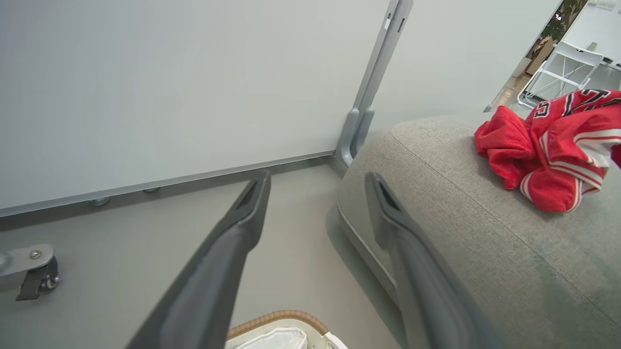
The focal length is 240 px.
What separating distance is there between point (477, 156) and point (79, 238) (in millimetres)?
780

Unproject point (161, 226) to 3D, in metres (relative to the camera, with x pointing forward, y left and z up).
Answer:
(0.535, 0.343, -0.136)

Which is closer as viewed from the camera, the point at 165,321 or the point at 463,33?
the point at 165,321

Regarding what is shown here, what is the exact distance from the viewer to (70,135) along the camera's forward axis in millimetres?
385

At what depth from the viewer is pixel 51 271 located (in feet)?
1.22

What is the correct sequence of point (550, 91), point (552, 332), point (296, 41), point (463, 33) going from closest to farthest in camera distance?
1. point (552, 332)
2. point (296, 41)
3. point (463, 33)
4. point (550, 91)

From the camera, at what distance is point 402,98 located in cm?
81.7

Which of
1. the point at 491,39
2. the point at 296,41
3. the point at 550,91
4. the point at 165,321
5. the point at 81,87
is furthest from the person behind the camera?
the point at 550,91

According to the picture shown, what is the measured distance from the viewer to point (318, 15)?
485 mm

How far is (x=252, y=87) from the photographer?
51.0 centimetres

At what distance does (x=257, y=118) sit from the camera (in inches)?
22.38

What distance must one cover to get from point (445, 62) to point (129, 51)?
89.8cm

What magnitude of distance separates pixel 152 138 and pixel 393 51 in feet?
2.10

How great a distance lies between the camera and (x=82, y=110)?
37.4 cm

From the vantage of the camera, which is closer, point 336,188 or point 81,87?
point 81,87

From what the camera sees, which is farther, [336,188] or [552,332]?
[336,188]

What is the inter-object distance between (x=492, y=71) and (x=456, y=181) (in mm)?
991

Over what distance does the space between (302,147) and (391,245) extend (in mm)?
647

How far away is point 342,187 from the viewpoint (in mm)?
541

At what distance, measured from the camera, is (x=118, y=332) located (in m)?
0.37

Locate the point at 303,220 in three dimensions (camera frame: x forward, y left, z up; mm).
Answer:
(645, 18, -146)

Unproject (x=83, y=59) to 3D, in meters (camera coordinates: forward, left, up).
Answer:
(0.334, 0.340, 0.162)

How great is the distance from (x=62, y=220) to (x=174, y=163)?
0.27 meters
